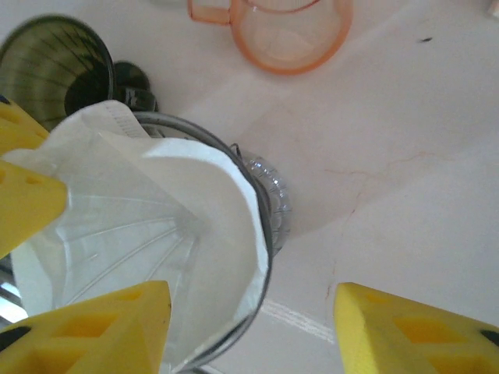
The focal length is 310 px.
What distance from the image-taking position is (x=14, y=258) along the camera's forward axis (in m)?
0.124

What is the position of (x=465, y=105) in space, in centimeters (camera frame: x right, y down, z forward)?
(18.3, -6.9, 25.4)

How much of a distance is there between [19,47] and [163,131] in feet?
0.662

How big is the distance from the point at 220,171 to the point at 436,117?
0.227 meters

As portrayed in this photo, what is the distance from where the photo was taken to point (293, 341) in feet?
0.929

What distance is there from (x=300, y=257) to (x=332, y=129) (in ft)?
0.395

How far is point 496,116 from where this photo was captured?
251 millimetres

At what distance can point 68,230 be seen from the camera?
0.136 metres

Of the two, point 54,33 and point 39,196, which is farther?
point 54,33

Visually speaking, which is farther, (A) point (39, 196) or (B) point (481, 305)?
(B) point (481, 305)

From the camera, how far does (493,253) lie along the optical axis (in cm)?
25.4

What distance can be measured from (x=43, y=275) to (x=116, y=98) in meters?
0.141

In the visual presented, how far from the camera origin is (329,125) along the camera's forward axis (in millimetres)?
273

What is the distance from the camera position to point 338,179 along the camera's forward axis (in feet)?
0.896

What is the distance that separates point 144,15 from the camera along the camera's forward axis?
300mm

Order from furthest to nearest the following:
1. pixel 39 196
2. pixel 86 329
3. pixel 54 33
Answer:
pixel 54 33
pixel 39 196
pixel 86 329

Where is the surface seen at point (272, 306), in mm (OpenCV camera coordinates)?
(23, 112, 286)
